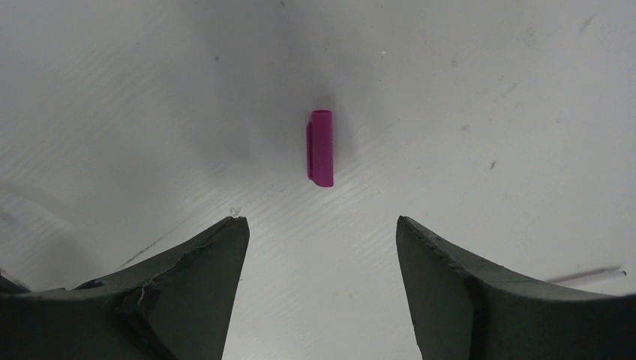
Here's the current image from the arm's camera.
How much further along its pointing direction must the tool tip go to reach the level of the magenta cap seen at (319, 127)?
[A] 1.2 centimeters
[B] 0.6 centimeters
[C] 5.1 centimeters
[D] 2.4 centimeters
C
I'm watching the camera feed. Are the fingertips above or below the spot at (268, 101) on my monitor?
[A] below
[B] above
A
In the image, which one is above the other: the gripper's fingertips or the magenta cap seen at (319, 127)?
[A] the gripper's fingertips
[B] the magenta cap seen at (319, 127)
B
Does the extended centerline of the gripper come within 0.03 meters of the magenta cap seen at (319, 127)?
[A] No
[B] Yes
B
